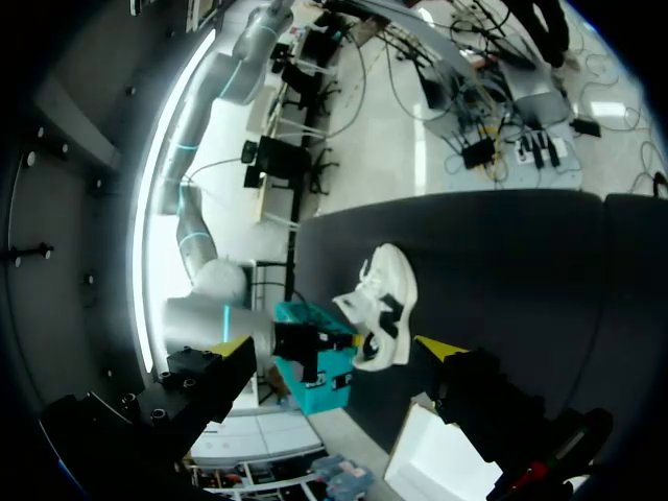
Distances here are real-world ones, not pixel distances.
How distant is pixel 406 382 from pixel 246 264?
110.21 inches

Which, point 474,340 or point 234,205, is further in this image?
point 234,205

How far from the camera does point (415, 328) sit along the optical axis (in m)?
0.447

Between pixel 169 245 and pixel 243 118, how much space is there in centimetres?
229.4

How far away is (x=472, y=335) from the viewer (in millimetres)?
324

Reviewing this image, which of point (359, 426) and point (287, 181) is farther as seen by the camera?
point (287, 181)

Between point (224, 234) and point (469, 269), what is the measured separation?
3.183 metres

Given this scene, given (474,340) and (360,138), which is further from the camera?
(360,138)

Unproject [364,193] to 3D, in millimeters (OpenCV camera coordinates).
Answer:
(266, -584, 1965)

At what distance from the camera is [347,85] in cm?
237.2

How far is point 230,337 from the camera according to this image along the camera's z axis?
28.7cm

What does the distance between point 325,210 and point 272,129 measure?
54.42 inches

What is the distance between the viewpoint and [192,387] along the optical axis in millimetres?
61

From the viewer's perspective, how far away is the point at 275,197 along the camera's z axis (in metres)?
3.210

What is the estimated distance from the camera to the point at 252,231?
10.183ft

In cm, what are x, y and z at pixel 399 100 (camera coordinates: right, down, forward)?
(53.9, -133.0, 147.6)

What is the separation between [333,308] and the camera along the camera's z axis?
2.543 feet

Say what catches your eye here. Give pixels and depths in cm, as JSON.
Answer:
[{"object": "sneaker", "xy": [386, 297], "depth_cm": 46.5}]
